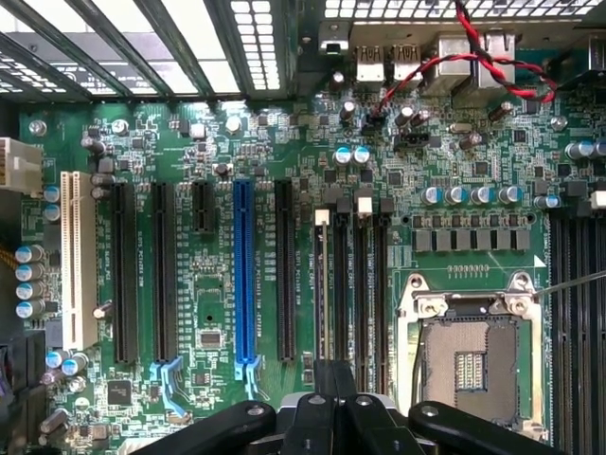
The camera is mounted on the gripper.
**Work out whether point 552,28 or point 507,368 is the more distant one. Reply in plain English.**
I think point 507,368.

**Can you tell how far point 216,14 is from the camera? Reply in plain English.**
Maybe 11.7 centimetres.

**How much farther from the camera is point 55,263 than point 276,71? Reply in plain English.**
Close to 2.9 centimetres.

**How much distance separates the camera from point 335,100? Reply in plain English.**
Depth: 19.4 centimetres.

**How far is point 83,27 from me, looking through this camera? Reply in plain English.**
The camera is 12.6 centimetres from point 83,27.

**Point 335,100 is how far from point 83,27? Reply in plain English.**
Around 11.4 centimetres.

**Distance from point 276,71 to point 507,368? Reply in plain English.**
It comes to 18.7 centimetres.

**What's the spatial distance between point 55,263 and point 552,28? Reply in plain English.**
I get 26.1 centimetres.

